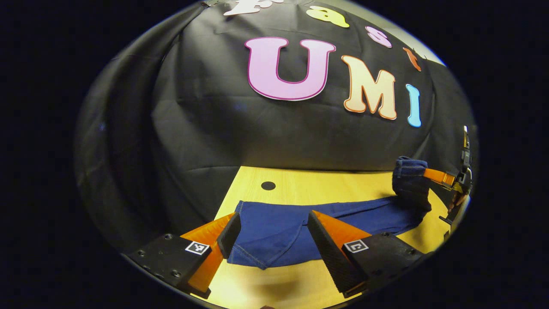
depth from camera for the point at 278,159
589mm.
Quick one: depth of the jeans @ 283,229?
308mm.
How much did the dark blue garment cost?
I can't tell its price from the photo.
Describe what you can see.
A dark blue garment lies on a pale wooden table between my two orange-and-black gripper fingers, with another gripper at the right and colourful letters on a black cloth backdrop behind.
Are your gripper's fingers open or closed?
They are open, with a gap between them.
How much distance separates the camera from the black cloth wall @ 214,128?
514mm.
